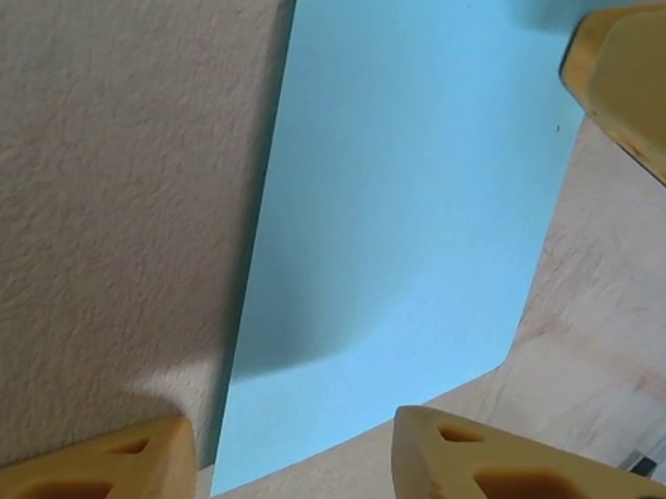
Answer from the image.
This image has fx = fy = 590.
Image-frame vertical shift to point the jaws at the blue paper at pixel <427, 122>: up
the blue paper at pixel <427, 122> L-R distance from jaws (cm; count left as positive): -2.4
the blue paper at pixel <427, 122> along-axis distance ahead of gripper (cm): 3.0
